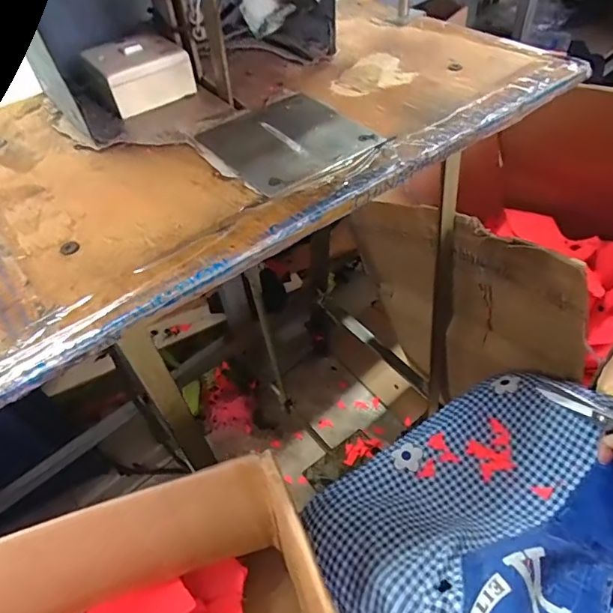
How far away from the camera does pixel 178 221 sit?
36.3cm

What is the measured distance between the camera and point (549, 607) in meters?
0.39

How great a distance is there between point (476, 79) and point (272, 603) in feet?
2.08

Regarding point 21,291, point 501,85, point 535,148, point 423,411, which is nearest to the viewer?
point 21,291

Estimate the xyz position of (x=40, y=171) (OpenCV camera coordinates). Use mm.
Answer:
(-242, -123, 429)

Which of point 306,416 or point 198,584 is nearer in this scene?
point 198,584

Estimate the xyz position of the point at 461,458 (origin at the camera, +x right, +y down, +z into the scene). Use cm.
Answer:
(18.9, 18.4, 57.3)

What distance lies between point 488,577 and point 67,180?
0.49m

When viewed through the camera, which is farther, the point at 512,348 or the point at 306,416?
the point at 306,416

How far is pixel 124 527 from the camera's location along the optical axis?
420 millimetres

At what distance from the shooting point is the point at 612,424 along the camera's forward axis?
45.5 cm

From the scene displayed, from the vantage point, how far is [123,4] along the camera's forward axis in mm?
564

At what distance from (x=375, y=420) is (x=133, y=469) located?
0.55 metres

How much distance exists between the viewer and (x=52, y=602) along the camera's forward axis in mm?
455

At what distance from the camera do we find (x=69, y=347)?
0.950 feet

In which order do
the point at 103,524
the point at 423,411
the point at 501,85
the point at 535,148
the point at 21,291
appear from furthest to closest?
the point at 423,411 → the point at 535,148 → the point at 501,85 → the point at 103,524 → the point at 21,291

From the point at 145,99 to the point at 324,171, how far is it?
231mm

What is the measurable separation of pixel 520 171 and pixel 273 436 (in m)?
0.74

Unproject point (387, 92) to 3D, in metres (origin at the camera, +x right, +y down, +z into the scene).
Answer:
(0.082, -0.216, 0.477)

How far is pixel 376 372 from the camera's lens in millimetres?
1127

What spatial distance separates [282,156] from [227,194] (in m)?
0.07

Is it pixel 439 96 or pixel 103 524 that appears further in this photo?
pixel 439 96

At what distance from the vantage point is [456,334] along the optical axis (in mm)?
771
